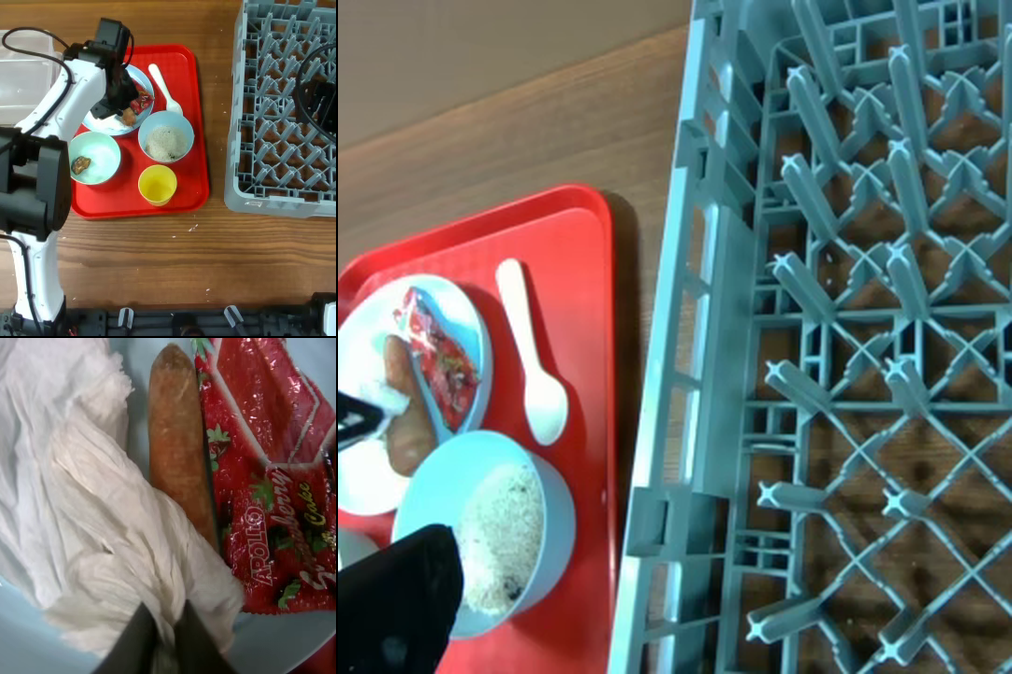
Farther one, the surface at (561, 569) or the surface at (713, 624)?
the surface at (561, 569)
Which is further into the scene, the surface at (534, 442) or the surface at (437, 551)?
the surface at (534, 442)
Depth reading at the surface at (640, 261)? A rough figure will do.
17 inches
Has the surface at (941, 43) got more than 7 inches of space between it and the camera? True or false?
true
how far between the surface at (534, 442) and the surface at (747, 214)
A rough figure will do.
8 inches
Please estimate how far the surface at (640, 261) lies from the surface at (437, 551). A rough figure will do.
14 inches
